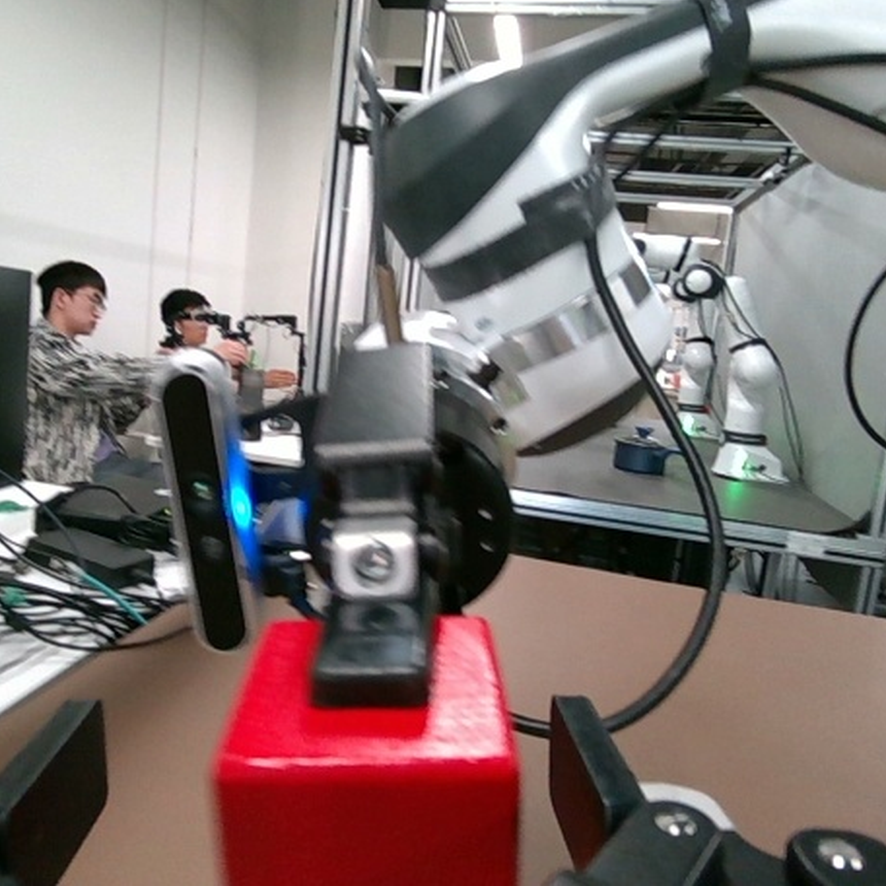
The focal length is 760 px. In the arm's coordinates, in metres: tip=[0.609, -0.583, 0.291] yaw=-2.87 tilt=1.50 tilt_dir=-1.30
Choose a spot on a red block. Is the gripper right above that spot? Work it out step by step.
Red block: pixel (401, 797)
Going straight down, the gripper lands at: (326, 737)
Error right in the image ~ 0.017 m
Error up in the image ~ -0.010 m
Image right, in the arm's axes = (cos(yaw), sin(yaw)) = (cos(-2.87), sin(-2.87)) = (-0.963, -0.268)
Image up, in the arm's axes = (-sin(yaw), cos(yaw)) = (0.268, -0.963)
Move = error right * image right + error up * image up = 0.017 * (-0.963, -0.268) + (-0.010) * (0.268, -0.963) = (-0.019, 0.005) m
Target = tip + move = (0.609, -0.583) + (-0.019, 0.005) = (0.590, -0.578) m
Length of the move = sqrt((-0.019)**2 + 0.005**2) = 0.01965 m
Lined up (within 0.02 m)? 0.01965 < 0.02, so yes
